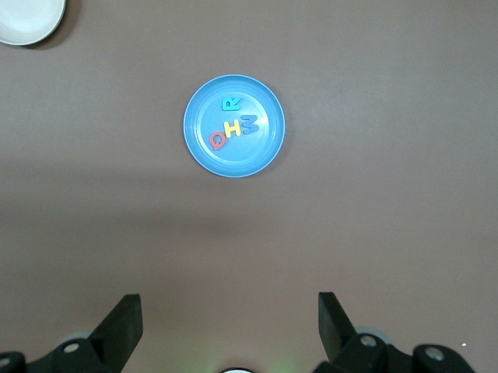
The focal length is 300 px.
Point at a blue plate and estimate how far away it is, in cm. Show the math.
Location: (233, 160)
Edges: (234, 74), (234, 177)
Span in the image = 177 - 74 = 103 px
True span ≈ 19.9 cm
Depth = focal length × true span / span in the image = 300 × 19.9 / 103 = 58.0 cm
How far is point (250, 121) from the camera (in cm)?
60.0
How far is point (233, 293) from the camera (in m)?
0.671
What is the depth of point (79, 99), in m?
0.614
